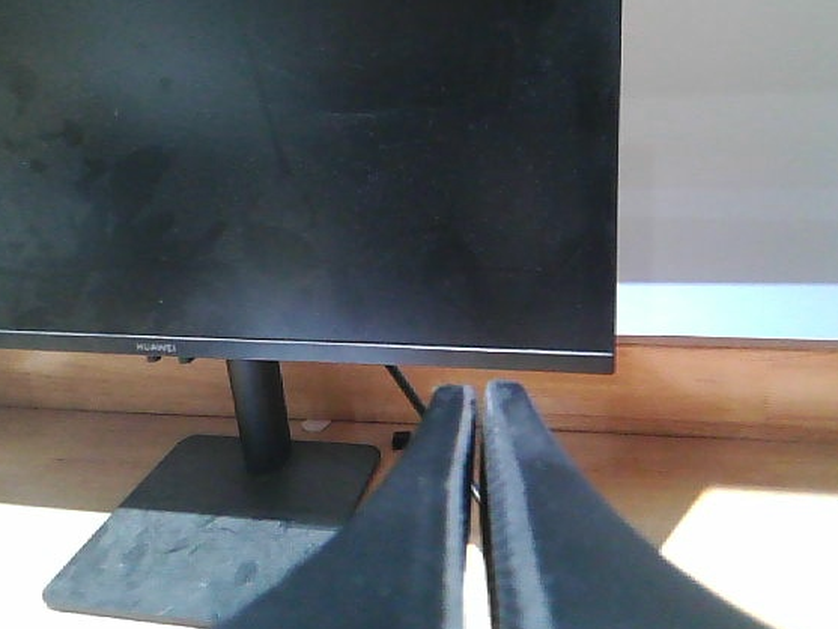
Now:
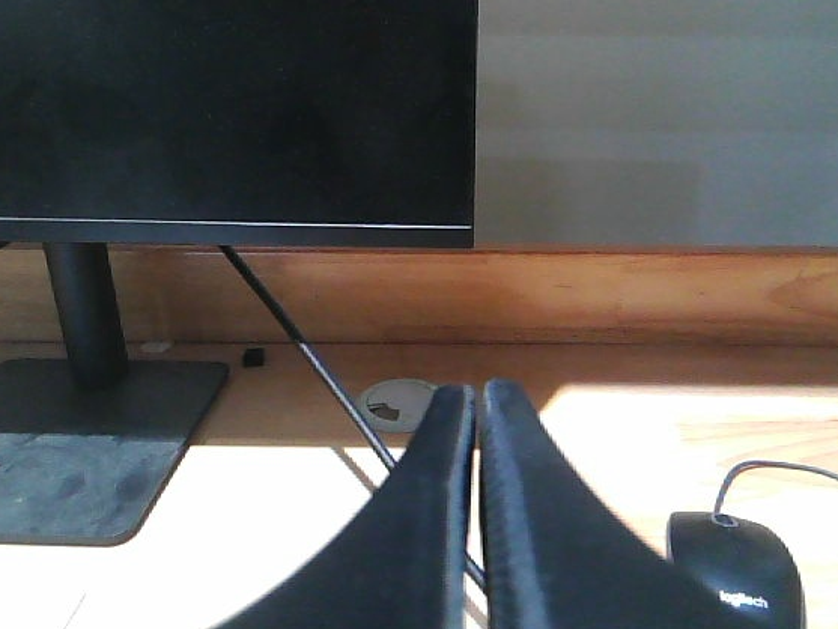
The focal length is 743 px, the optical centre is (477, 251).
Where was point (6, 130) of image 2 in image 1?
[199, 264]
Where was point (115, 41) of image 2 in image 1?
[291, 189]
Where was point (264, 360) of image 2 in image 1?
[411, 444]
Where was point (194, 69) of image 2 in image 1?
[358, 212]
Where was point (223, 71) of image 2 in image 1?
[383, 213]
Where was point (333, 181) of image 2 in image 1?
[480, 309]
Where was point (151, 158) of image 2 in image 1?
[319, 288]
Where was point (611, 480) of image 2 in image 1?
[760, 603]
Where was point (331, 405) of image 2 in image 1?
hidden
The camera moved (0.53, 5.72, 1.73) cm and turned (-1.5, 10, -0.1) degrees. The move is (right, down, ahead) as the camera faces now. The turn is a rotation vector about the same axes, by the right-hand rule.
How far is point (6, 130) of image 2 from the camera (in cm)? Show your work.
In image 1: (199, 264)
Lens distortion: small
Without the rotation = (199, 264) rotated by (1.5, -10, 0.1) degrees = (39, 244)
Parallax in y = 244 − 130 = 114 px
Pixels from centre = 244 − 251 = -7 px
Depth = (focal length × move down − pixels from centre × move ahead) / parallax = (743 × 5.72 − (-7) × 1.73) / 114 = (4249.96 − (-12.11)) / 114 = 4262.07 / 114 = 37.4 cm
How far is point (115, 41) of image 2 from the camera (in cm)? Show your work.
In image 1: (291, 189)
Lens distortion: small
Without the rotation = (291, 189) rotated by (1.5, -10, 0.1) degrees = (145, 164)
Parallax in y = 164 − 41 = 123 px
Pixels from centre = 164 − 251 = -87 px
Depth = (focal length × move down − pixels from centre × move ahead) / parallax = (743 × 5.72 − (-87) × 1.73) / 123 = (4249.96 − (-150.51)) / 123 = 4400.47 / 123 = 35.8 cm
